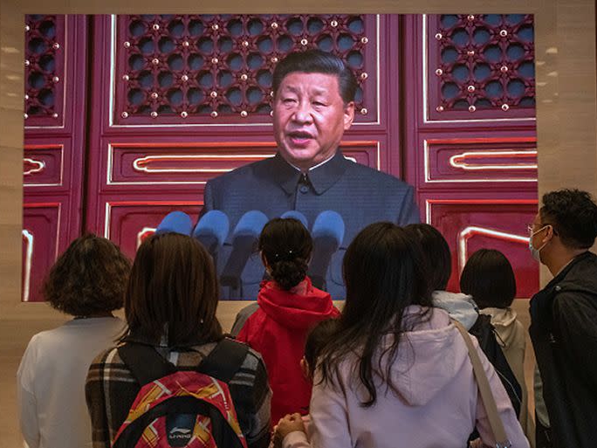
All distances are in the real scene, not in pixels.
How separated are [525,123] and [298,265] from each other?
3692 mm

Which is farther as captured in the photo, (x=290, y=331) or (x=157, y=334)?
(x=290, y=331)

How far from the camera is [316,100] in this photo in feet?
19.3

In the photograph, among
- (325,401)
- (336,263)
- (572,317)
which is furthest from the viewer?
(336,263)

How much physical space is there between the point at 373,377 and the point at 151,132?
444 centimetres

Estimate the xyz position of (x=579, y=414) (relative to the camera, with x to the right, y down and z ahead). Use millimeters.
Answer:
(788, 533, 2376)

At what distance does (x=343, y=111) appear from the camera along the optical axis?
592cm

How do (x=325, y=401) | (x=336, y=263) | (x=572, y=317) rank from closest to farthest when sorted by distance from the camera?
(x=325, y=401) → (x=572, y=317) → (x=336, y=263)

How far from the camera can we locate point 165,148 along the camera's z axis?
5.99 m

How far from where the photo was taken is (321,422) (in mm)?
1831

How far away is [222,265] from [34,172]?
1510mm

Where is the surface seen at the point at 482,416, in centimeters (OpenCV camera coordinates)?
(41, 43, 188)

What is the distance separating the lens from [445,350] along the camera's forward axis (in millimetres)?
1828

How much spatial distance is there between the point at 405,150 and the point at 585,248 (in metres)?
3.40

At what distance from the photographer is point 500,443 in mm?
1847

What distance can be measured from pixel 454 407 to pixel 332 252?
393 centimetres

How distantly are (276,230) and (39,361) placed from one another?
83 centimetres

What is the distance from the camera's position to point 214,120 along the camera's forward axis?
6.01 meters

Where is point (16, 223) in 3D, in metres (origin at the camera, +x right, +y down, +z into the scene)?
(-1.98, -0.01, 5.96)

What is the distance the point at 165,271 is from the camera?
1876 mm

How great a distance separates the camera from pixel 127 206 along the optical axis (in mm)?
5926

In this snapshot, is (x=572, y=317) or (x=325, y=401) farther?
(x=572, y=317)

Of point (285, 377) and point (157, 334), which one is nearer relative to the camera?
point (157, 334)
